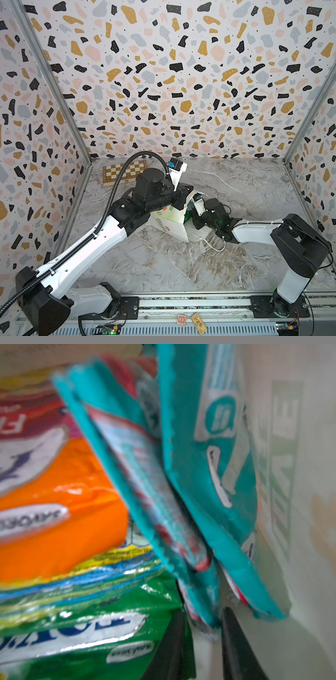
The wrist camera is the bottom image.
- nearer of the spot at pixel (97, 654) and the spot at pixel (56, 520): the spot at pixel (56, 520)
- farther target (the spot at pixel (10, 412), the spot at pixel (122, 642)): the spot at pixel (122, 642)
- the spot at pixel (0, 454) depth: 8.1 cm
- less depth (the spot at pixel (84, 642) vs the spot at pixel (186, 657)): the spot at pixel (186, 657)
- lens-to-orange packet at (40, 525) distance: 7.8 cm
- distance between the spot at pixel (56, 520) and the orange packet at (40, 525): 0.6 cm
